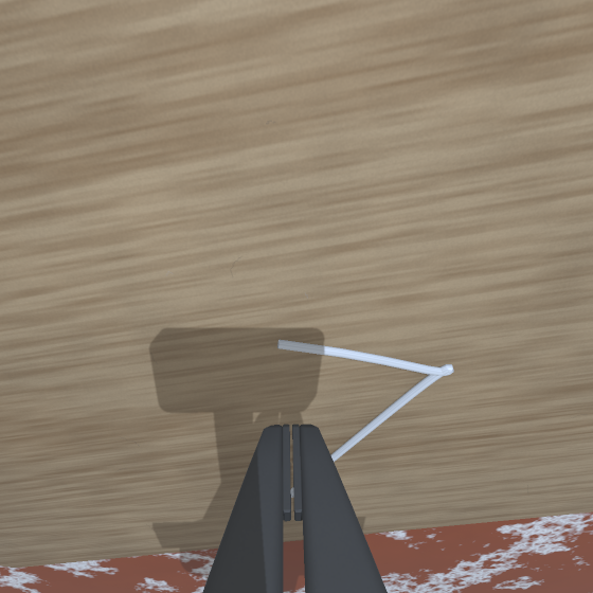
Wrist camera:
For point (443, 405) versus point (469, 168), the deeper object is point (443, 405).
Out of point (289, 592) and point (378, 343), the one further from the camera is point (289, 592).
Of point (341, 96) and point (140, 569), the one in front from the camera's view is point (341, 96).
